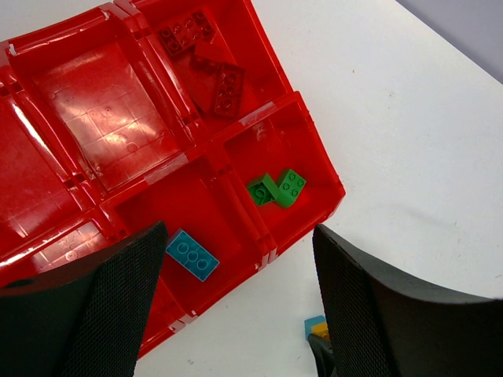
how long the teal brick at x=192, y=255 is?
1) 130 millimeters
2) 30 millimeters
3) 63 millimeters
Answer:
3
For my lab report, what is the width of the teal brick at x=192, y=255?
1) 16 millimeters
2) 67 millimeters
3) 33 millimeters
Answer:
3
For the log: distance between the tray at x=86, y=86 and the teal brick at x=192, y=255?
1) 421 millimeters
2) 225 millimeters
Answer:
2
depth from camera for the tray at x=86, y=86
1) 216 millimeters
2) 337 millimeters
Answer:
2
